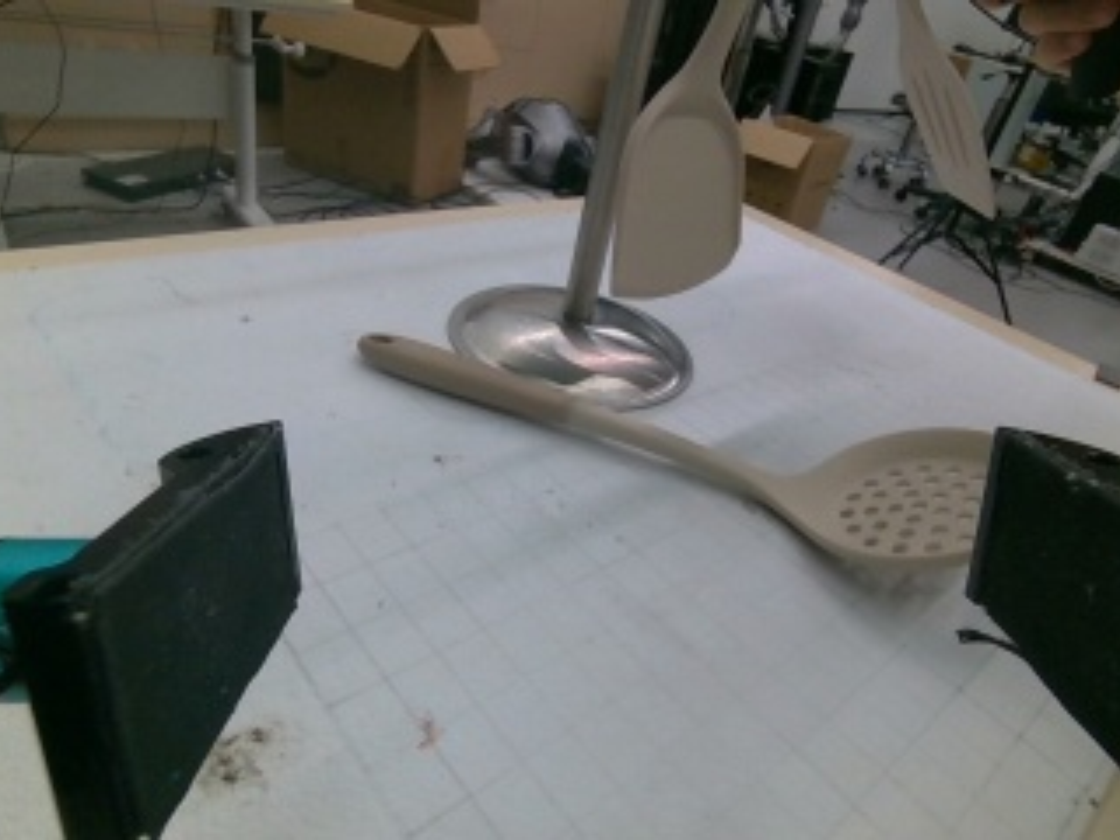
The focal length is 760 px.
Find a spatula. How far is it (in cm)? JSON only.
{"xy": [677, 183], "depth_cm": 36.0}
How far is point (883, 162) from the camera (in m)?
3.51
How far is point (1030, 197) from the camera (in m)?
3.39
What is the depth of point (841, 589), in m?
0.32
